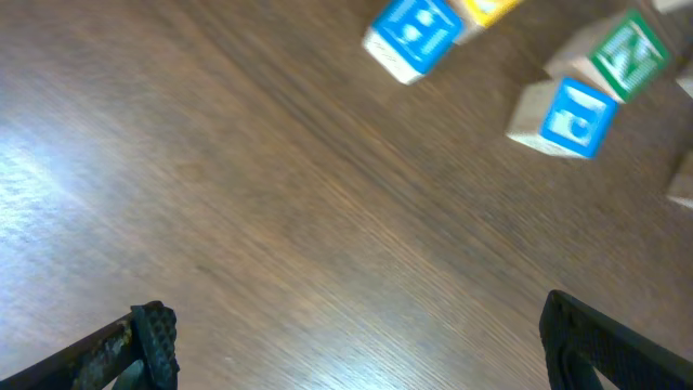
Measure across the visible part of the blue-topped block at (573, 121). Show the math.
True size ≈ 4.3 cm
Opposite edges: (521, 99), (604, 135)
Size in pixels = sqrt((604 - 521)^2 + (135 - 99)^2) = 90 px
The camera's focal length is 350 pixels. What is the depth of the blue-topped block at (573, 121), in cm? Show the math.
Distance = focal length * true size / size in pixels = 350 * 4.3 / 90 = 16.7 cm
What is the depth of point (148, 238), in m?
0.190
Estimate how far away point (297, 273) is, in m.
0.200
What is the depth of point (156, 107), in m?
0.180
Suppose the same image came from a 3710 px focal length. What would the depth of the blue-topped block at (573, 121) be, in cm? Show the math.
Distance = focal length * true size / size in pixels = 3710 * 4.3 / 90 = 177.3 cm
